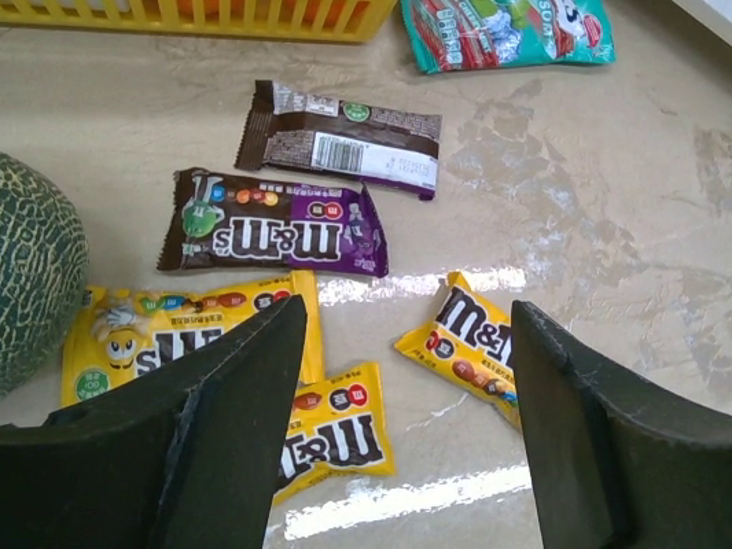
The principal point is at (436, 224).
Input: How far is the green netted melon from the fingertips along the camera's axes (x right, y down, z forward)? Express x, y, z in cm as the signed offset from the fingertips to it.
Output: (-14.6, -1.4, 5.7)
